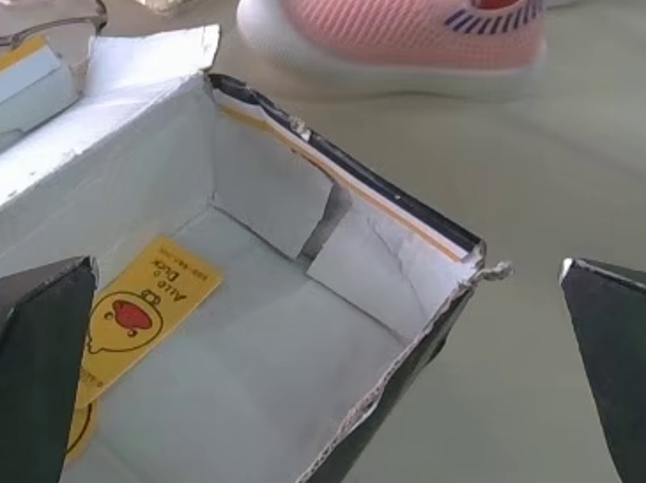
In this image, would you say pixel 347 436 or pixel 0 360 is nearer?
pixel 0 360

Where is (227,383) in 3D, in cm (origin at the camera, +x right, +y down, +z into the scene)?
(-3.6, 5.3, 25.9)

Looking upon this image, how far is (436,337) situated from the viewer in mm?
219

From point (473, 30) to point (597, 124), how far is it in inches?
3.17

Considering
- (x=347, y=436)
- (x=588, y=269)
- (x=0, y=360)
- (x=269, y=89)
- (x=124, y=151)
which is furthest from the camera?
(x=269, y=89)

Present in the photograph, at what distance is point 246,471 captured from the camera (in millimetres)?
240

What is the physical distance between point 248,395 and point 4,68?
0.175m

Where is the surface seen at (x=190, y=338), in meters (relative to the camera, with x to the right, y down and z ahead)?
(-0.052, 0.038, 0.269)

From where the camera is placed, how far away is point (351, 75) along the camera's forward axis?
362 millimetres

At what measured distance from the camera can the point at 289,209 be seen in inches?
10.86

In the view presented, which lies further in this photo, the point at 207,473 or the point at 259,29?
the point at 259,29

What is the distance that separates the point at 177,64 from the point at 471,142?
15.4 cm

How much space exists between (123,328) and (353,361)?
0.091 metres

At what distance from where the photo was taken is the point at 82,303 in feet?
0.311

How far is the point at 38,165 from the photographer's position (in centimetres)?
23.9

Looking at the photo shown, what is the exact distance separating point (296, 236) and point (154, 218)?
60 mm

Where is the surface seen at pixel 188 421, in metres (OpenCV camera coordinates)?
(-0.049, 0.065, 0.249)

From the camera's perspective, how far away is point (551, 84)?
383 mm

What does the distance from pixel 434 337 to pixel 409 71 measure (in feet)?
0.614

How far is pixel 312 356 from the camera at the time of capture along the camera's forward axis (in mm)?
267

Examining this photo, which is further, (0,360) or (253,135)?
(253,135)

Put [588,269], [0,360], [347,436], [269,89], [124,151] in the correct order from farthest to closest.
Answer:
[269,89] → [124,151] → [347,436] → [588,269] → [0,360]

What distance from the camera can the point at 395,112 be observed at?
365mm
